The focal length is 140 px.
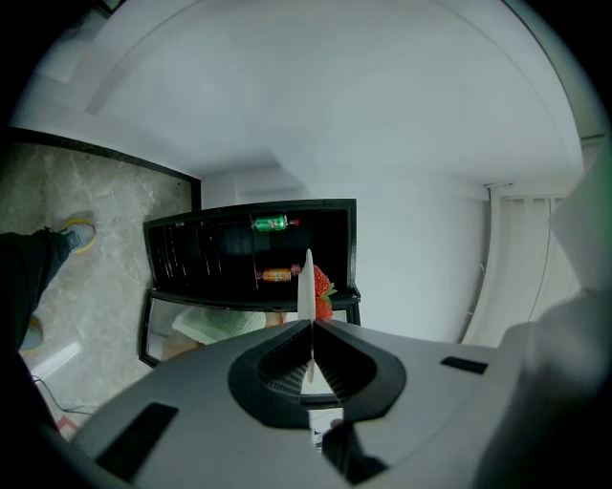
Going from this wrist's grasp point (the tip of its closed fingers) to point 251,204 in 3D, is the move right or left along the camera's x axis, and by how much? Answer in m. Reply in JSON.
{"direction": "left", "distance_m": 0.208}

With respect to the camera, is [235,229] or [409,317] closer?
[235,229]

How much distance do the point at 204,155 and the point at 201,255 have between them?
560 millimetres

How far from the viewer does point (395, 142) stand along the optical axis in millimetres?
588

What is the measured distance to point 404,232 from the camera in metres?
0.947

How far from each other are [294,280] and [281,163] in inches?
28.31

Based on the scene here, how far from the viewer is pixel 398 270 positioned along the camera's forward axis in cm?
98.5

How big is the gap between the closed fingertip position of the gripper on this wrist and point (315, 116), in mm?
663

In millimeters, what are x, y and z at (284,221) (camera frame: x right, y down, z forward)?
(-90, -96, 555)

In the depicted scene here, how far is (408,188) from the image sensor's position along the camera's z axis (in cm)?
89.6

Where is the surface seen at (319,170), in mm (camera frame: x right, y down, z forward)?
(82, -500, 893)

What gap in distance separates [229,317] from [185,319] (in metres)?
0.233

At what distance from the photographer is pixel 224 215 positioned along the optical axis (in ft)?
1.641

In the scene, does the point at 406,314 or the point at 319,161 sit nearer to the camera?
the point at 319,161

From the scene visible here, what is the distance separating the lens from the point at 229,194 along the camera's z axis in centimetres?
92.6

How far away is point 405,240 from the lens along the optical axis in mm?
954

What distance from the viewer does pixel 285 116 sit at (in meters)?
0.454

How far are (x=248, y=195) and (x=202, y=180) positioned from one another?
0.420m

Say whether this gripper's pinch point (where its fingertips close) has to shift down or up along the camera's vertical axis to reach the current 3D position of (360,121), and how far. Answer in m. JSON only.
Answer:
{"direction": "up", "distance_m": 0.575}

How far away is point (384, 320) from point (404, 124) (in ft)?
4.329

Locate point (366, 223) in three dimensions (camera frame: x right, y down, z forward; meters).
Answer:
(0.408, -0.156, 0.946)

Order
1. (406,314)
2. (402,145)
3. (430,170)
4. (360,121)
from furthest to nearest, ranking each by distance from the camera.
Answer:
(406,314) → (430,170) → (402,145) → (360,121)

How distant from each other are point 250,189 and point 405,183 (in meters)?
1.119

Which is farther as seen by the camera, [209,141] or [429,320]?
[429,320]

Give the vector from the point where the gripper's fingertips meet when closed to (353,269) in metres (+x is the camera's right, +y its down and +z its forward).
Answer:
(0.166, 0.039, 0.421)

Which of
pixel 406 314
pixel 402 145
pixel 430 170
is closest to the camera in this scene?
pixel 402 145

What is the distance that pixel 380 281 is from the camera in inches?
39.38
